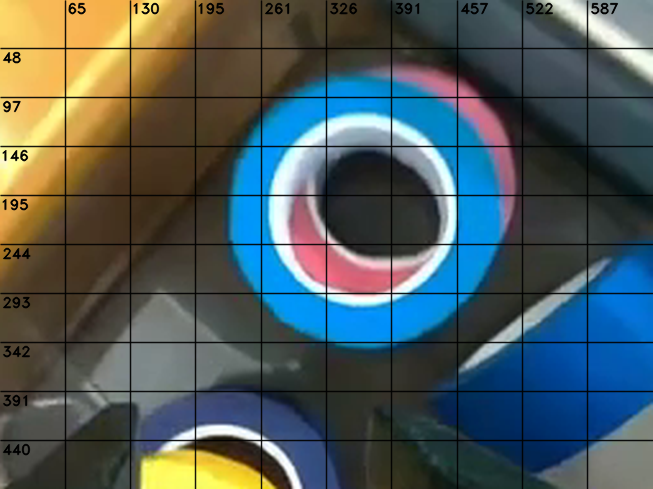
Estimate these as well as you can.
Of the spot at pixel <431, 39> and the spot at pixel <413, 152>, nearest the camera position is the spot at pixel <413, 152>.
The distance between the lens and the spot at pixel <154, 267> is 0.245 m.
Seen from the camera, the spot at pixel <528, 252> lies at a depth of 0.240 m.
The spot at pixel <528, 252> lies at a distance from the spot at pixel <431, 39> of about 0.064 m.
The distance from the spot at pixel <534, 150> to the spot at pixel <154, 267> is 0.112 m.
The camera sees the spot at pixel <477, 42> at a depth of 0.218 m.
